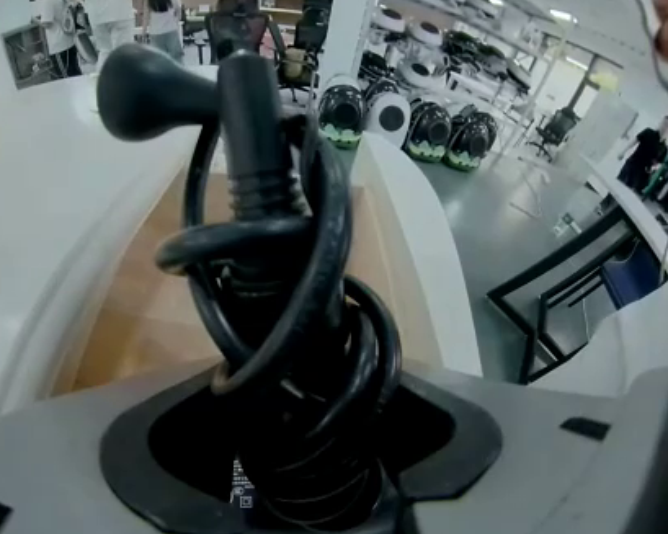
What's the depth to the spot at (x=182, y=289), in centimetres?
21.0 cm
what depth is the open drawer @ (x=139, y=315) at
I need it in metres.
0.184 m
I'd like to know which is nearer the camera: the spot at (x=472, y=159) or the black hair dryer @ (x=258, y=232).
the black hair dryer @ (x=258, y=232)
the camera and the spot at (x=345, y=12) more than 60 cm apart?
yep
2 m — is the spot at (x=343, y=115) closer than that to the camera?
yep
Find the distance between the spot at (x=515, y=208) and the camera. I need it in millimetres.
1850 mm
